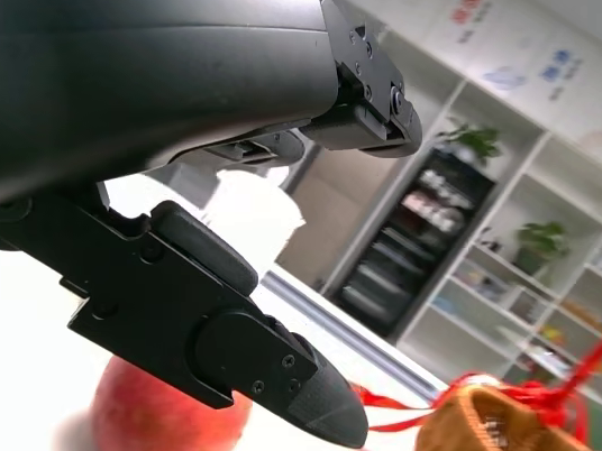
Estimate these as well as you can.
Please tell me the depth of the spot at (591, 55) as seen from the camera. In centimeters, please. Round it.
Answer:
309
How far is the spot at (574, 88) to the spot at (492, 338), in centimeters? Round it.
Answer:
209
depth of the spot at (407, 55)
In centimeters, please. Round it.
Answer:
365
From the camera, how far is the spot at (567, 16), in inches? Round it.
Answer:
120
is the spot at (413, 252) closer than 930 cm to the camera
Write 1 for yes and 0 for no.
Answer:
1
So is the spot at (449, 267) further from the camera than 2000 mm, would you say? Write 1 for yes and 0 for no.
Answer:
1
